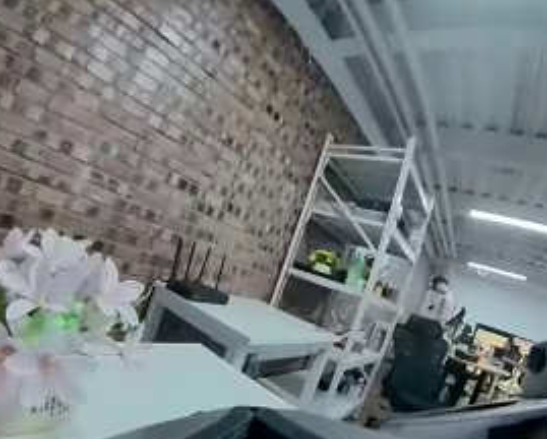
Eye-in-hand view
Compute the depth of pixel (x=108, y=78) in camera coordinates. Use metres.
Approximately 0.99 m.
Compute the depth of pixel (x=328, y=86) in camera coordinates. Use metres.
Approximately 2.11 m.
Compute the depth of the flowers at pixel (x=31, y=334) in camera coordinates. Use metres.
Approximately 0.18 m.
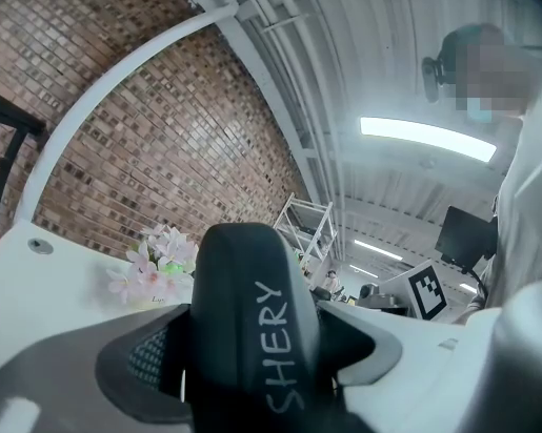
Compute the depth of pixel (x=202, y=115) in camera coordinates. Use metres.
Approximately 1.02 m.
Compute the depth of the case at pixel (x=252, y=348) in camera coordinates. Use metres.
Approximately 0.05 m.
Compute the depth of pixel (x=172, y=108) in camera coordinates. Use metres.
Approximately 0.84 m.
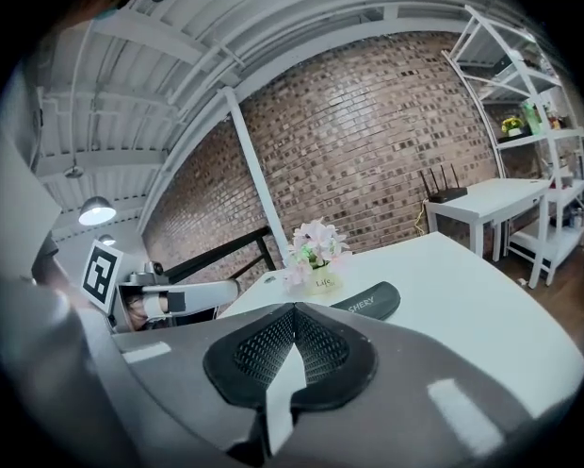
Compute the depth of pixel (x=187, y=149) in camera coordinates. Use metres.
Approximately 1.61 m.
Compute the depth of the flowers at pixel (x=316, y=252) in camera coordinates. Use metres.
Approximately 0.32 m.
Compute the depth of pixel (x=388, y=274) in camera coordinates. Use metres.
Approximately 0.34 m.
